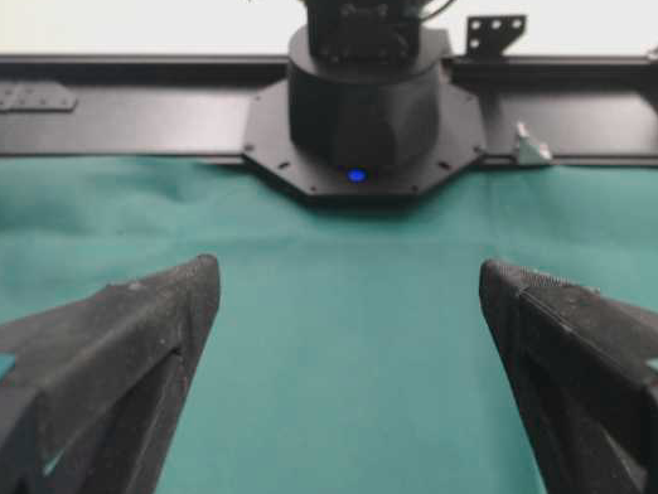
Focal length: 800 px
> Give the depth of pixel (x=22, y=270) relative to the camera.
57.8cm
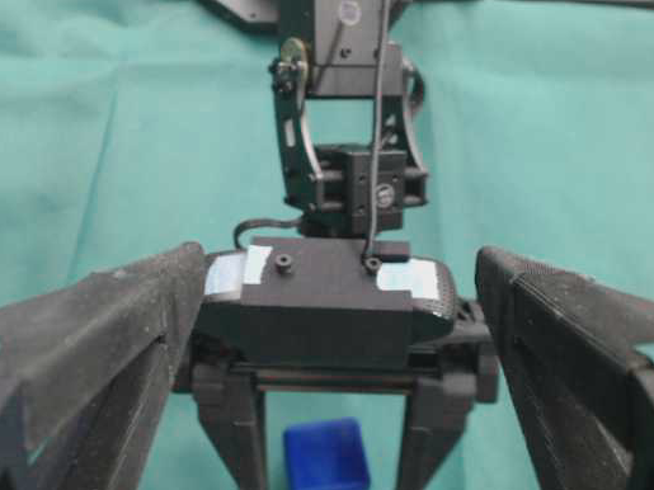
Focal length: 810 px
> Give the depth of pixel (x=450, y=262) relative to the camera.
52.7cm
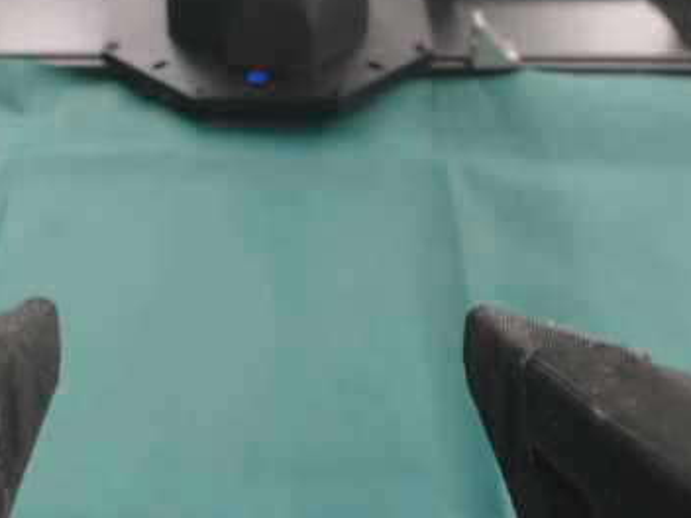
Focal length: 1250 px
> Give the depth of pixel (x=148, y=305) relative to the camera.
59.0cm
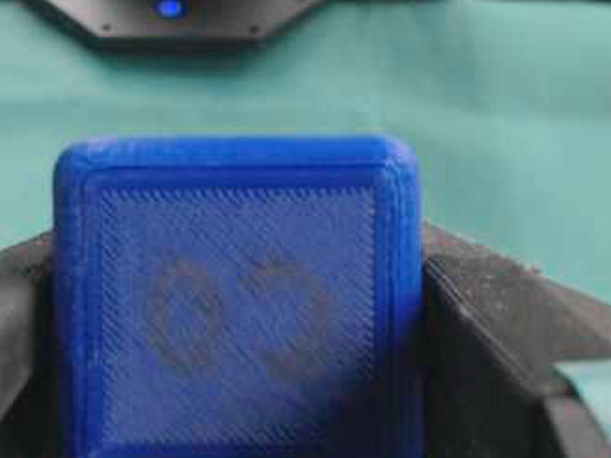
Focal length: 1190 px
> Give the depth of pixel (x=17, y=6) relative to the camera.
64.1cm
